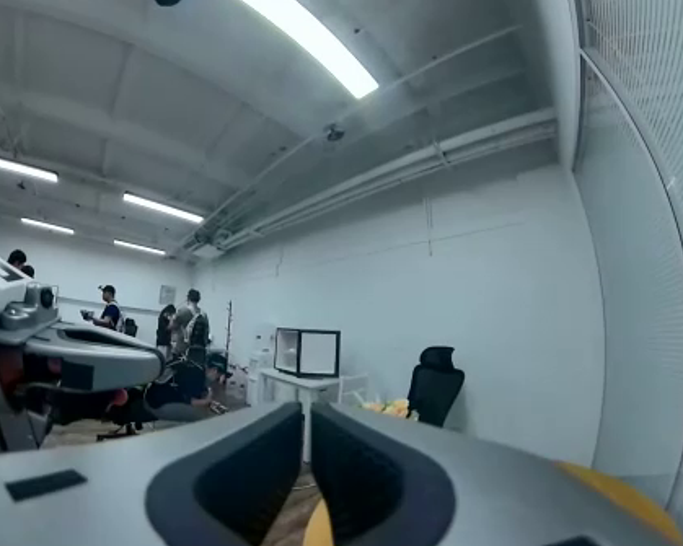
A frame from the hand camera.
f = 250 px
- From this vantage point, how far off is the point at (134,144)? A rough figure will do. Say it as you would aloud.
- Nine feet.
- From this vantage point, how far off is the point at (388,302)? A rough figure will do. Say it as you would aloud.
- Eight feet.
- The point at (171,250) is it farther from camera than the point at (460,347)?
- Yes.
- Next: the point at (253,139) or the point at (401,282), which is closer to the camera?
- The point at (401,282).
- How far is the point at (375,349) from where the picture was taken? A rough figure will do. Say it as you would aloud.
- Eight feet.
